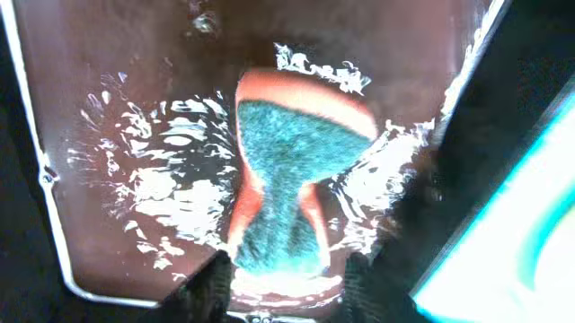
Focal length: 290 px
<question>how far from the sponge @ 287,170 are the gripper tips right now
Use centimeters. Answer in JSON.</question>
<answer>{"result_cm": 3.1}</answer>
